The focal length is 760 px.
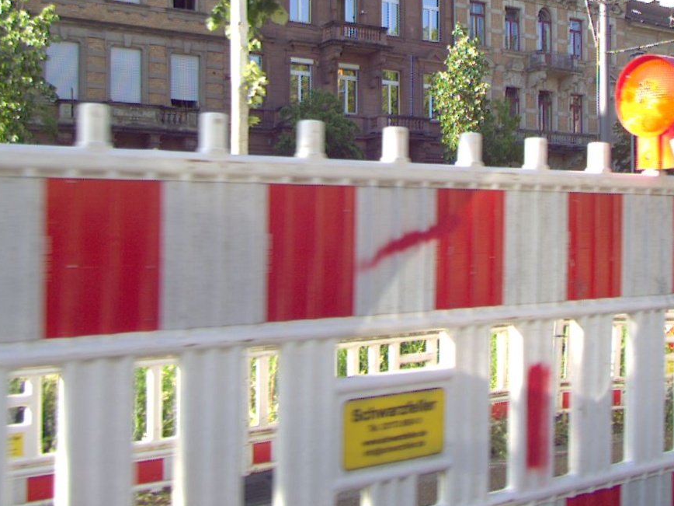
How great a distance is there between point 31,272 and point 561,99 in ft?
111

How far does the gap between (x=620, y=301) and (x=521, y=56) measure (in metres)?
39.2

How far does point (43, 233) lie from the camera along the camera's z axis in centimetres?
2697

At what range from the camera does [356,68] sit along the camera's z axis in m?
33.8

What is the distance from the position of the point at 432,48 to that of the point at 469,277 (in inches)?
1399

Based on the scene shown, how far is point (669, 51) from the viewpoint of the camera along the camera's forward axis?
4458 cm

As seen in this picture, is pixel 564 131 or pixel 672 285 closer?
pixel 672 285

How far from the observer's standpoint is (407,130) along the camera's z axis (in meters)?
33.7

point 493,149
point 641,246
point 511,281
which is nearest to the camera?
point 511,281

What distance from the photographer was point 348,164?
28.4 metres

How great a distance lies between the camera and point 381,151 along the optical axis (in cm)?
3480

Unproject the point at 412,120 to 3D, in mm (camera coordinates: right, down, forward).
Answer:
(3428, -5781, 34467)

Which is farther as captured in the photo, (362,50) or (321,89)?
(362,50)

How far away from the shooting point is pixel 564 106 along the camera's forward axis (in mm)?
40448

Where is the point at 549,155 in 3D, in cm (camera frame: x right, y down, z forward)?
(1108, -494, 3979)

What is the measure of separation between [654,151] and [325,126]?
18374mm

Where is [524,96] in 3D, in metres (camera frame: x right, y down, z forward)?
(9.68, -7.77, 39.05)

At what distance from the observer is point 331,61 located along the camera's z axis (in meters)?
33.0

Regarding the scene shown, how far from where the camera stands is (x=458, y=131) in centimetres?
1786

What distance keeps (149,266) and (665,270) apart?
12102 millimetres

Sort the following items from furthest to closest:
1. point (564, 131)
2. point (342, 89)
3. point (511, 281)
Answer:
point (564, 131) → point (342, 89) → point (511, 281)

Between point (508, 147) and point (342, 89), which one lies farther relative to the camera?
point (342, 89)

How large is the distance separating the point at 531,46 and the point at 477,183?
7.56 m
